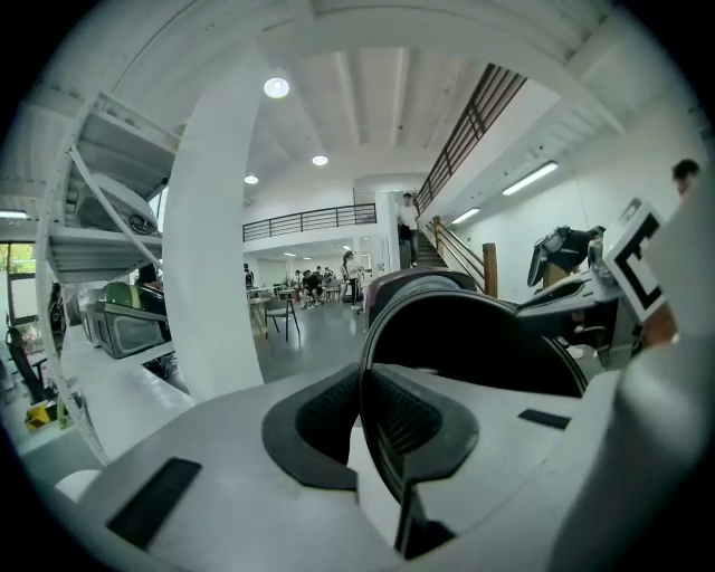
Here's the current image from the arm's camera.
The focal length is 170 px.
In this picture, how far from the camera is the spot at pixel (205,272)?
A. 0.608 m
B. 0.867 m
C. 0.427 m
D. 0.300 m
C
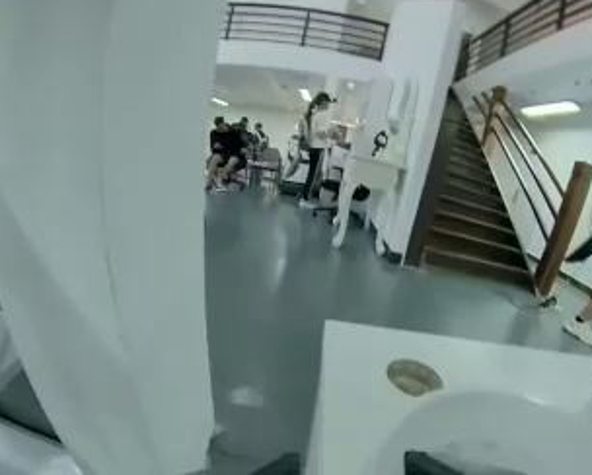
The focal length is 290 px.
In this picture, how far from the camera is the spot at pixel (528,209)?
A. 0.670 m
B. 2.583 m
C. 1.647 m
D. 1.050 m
B
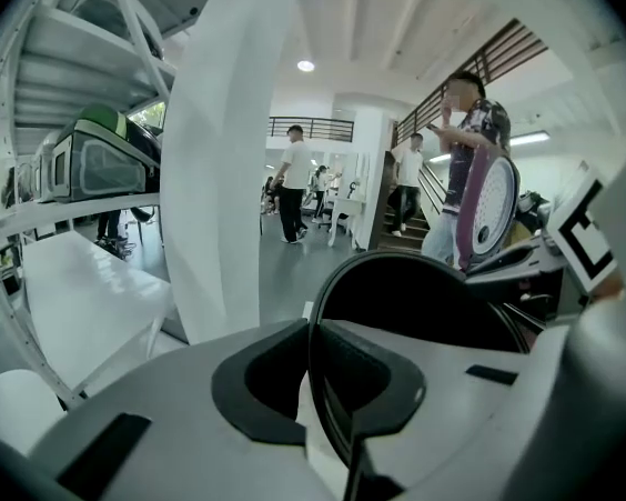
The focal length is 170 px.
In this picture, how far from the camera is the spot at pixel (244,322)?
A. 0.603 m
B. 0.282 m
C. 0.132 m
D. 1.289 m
A
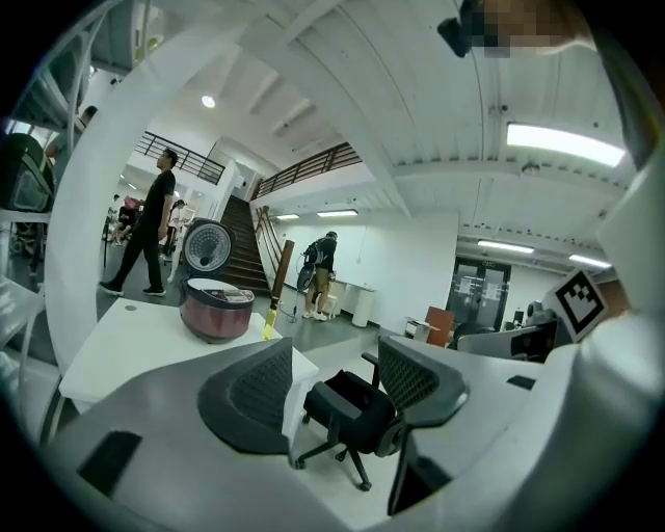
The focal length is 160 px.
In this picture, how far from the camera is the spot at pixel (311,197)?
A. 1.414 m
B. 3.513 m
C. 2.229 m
B
